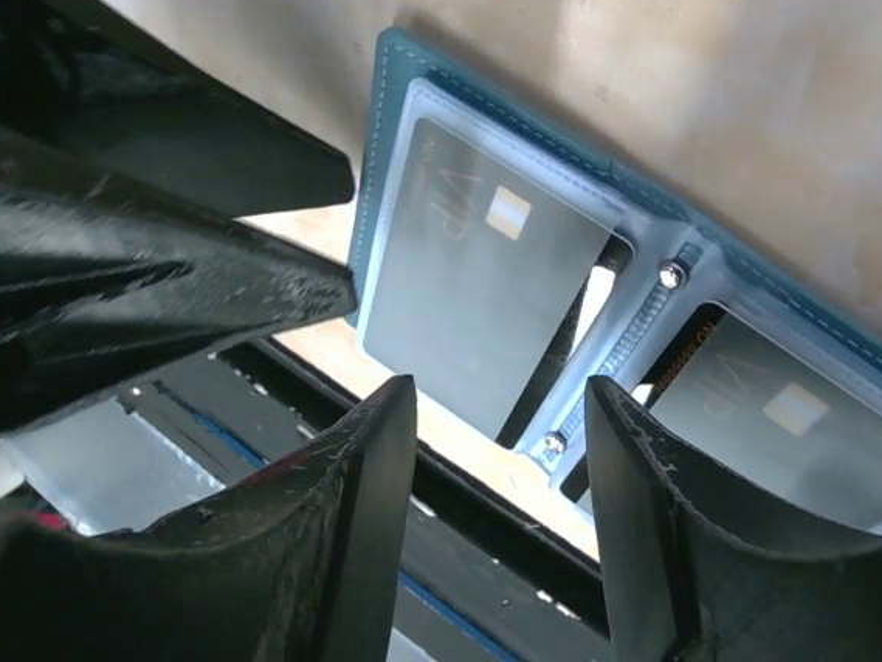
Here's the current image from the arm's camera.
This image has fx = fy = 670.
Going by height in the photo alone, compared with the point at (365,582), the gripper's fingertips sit higher.
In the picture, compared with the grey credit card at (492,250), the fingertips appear lower.
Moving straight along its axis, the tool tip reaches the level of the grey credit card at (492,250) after 29 mm.
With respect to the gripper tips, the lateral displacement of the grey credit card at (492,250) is 2 mm left.
